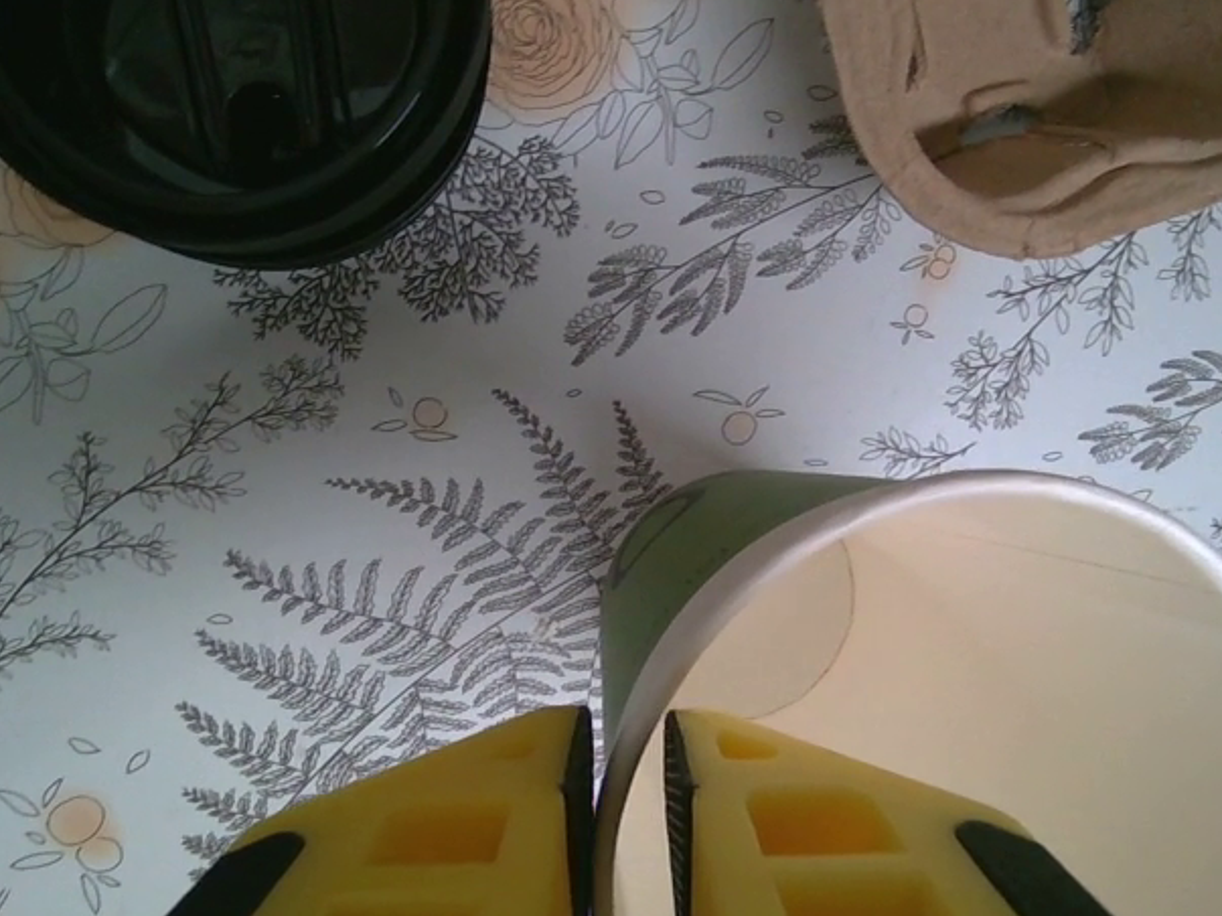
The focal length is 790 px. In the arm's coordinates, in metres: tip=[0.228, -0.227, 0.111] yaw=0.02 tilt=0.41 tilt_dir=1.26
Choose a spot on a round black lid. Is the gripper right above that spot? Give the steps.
Round black lid: at (264, 118)
Going straight down, the gripper lands at: (569, 573)
Gap right in the picture ≈ -0.057 m
Gap up in the picture ≈ 0.093 m
Picture right, in the arm's axes = (cos(yaw), sin(yaw)) = (cos(0.02), sin(0.02)) = (1.000, 0.020)
Picture up, in the arm's axes = (-sin(yaw), cos(yaw)) = (-0.020, 1.000)
Move = gap right × picture right + gap up × picture up = -0.057 × (1.000, 0.020) + 0.093 × (-0.020, 1.000) = (-0.059, 0.092) m
New position = tip + move = (0.228, -0.227) + (-0.059, 0.092) = (0.169, -0.135) m
Length of the move = √((-0.059)² + 0.092²) = 0.109 m
Lined up (within 0.02 m)? 0.109 ≥ 0.02, so no
